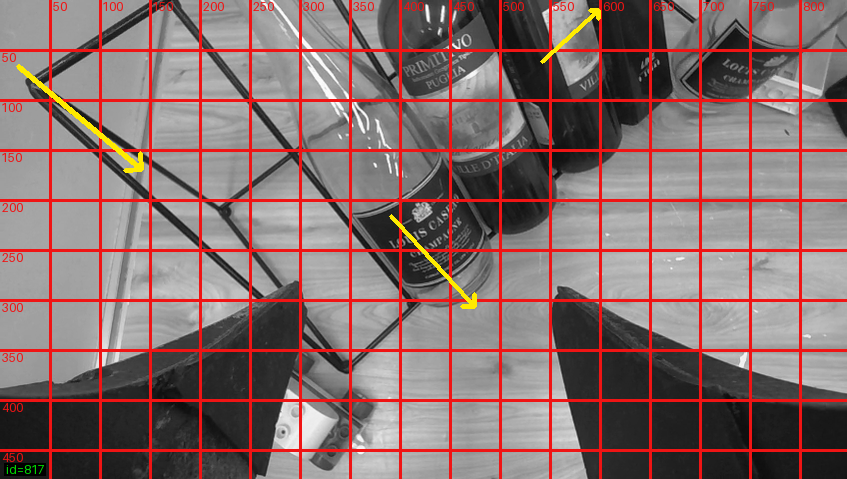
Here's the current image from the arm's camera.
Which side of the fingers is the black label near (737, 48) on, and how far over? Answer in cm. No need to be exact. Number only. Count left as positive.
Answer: -25
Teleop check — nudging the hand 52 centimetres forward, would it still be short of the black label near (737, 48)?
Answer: no
